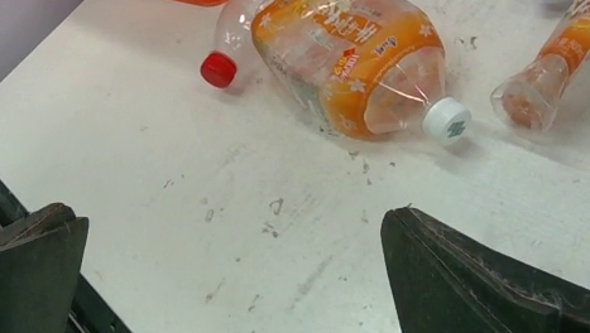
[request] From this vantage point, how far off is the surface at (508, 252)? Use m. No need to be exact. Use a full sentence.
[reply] The depth of the surface at (508, 252) is 0.36m.
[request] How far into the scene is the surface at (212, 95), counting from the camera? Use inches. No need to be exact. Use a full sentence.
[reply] The range from the camera to the surface at (212, 95) is 21in.
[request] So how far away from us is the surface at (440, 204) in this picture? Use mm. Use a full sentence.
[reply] From where the picture was taken, the surface at (440, 204) is about 392mm away.
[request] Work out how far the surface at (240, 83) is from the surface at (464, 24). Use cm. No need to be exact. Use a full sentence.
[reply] Measured point to point, the surface at (240, 83) and the surface at (464, 24) are 21cm apart.
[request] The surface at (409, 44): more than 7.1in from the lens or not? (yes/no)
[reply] Yes.
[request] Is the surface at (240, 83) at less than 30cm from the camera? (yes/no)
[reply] No.
